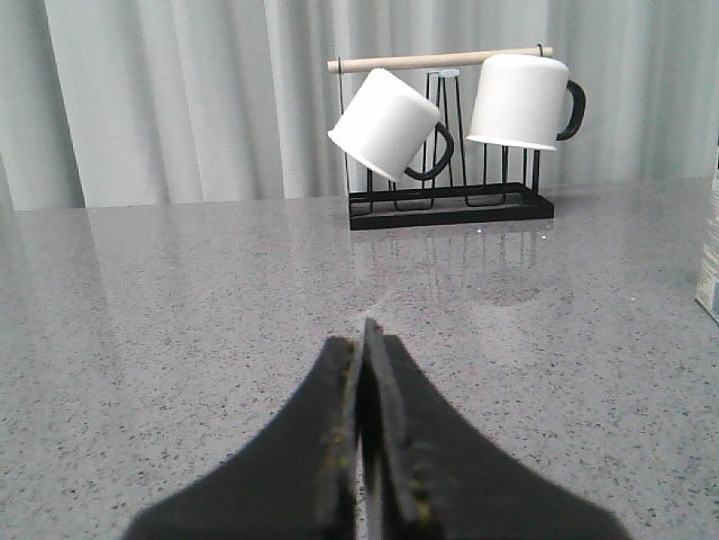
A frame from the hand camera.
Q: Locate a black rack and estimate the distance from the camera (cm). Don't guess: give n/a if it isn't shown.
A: <449, 203>, 68.3 cm
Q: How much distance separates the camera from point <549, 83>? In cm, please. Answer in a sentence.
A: The scene depth at point <549, 83> is 53.2 cm.
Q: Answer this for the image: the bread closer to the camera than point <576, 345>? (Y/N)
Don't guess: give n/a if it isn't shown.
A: n/a
